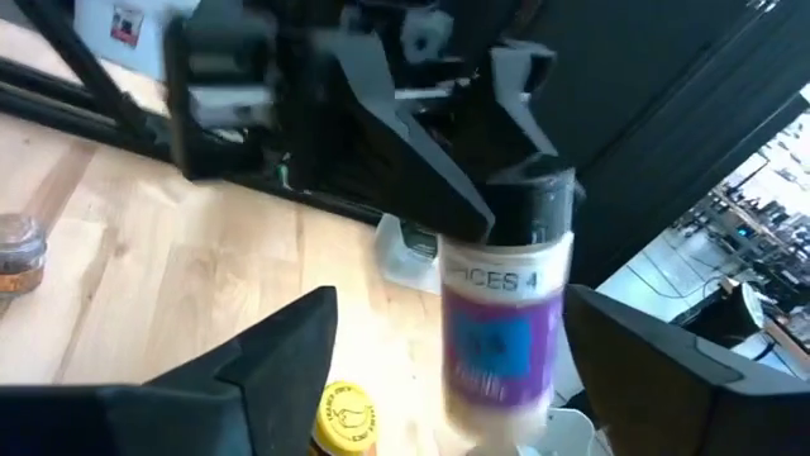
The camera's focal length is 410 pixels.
Measured left/right from the fingertips, the spice jar located at (505,318) sits 20 mm right.
Viewed through the wrist-mounted camera, the spice jar located at (505,318) is displaced vertically from the gripper's boresight by 16 mm down.
